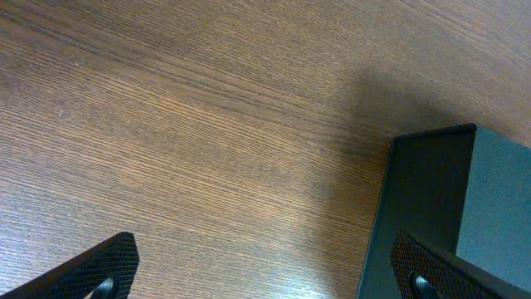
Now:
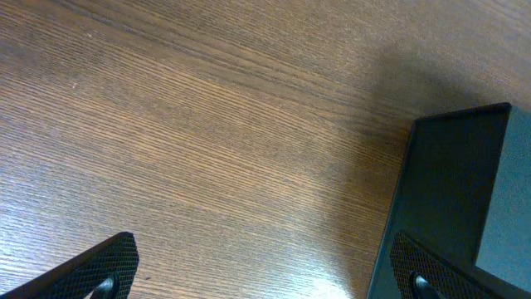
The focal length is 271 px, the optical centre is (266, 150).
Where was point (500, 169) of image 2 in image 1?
[470, 186]
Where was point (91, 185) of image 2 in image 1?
[76, 211]
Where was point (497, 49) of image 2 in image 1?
[467, 70]
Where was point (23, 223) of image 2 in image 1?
[5, 251]
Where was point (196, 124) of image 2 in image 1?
[181, 147]
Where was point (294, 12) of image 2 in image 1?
[275, 39]
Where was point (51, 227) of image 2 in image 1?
[34, 254]
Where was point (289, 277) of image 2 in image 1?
[276, 297]
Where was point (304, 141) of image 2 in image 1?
[288, 161]
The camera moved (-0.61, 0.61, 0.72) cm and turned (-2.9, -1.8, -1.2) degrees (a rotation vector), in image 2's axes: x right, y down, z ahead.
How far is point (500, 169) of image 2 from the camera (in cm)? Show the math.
In image 1: (470, 186)
Lens distortion: small
With the camera's turn undone = (470, 186) rotated by (2.9, 1.8, 1.2) degrees = (482, 177)
Parallax in x = 482 - 500 = -18 px
Pixels from centre = 482 - 266 = 216 px
Depth = (focal length * move right - pixels from centre * move ahead) / parallax = (271 * (-0.61) - 216 * 0.72) / (-18) = (-165.31 - 155.52) / (-18) = -320.83 / (-18) = 17.8 cm
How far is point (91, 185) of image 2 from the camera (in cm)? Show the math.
In image 1: (76, 211)
Lens distortion: small
With the camera's turn undone = (76, 211) rotated by (2.9, 1.8, 1.2) degrees = (89, 192)
Parallax in y = 192 - 185 = 7 px, too small to triangulate
Depth by eye ~ 19.1 cm
